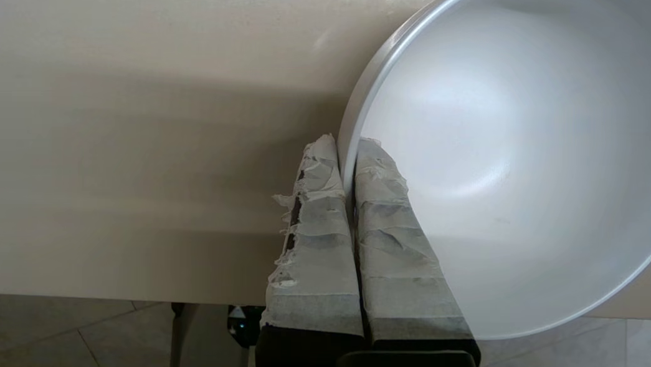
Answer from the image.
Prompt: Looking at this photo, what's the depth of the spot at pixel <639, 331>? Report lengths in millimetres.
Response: around 1646mm

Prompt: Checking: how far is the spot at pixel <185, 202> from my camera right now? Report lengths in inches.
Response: around 6.8in

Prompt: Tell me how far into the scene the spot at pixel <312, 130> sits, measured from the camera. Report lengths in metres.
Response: around 0.174m

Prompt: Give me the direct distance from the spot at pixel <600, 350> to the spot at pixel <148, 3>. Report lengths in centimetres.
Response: around 204.9cm

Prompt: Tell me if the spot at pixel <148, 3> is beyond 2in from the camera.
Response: yes

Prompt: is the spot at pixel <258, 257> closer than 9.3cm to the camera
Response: no

